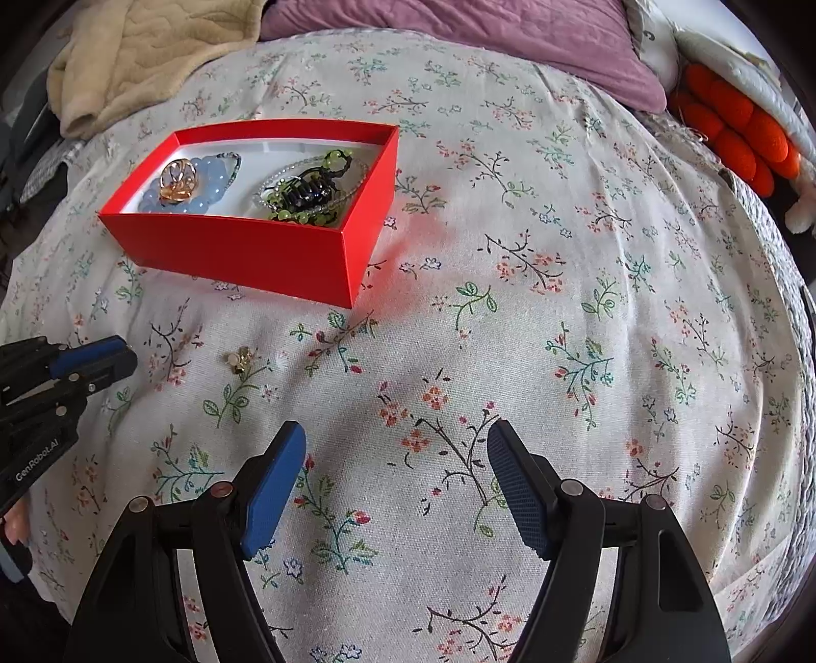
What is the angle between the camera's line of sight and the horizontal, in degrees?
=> 64
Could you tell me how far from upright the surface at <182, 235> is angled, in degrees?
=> 3
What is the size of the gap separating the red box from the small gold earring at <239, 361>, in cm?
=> 3.1
